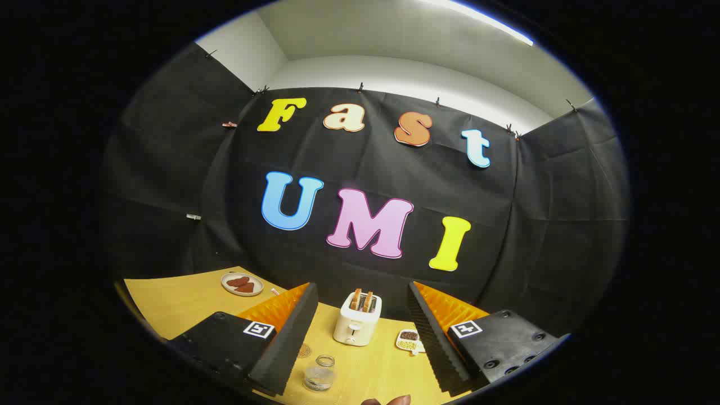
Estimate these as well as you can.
(1) How far apart, point to point, are the spot at x=361, y=71 and the spot at x=298, y=124? I need it in inches. Just the number.
Solution: 26.8
(2) From the camera, how far is the spot at x=415, y=103? I need it in inches. Just the number.
Solution: 34.3
(3) Could you tell me how far apart the spot at x=501, y=144 and the spot at x=465, y=268 really are? I need it in inches. Just the number.
Solution: 32.8
(4) What's the camera depth reading for the spot at x=465, y=268? I need it in inches. Just the number.
Solution: 29.4
(5) Tell me how far into the scene the spot at x=298, y=124 sits, measured from the camera. I need it in inches. Just the number.
Solution: 35.5
(6) Next, the distance between the spot at x=382, y=190 and the spot at x=415, y=103. I need it in inches. Just the number.
Solution: 25.5
(7) At what distance from the camera does the spot at x=382, y=190 appear? I need it in inches. Just the number.
Solution: 32.0
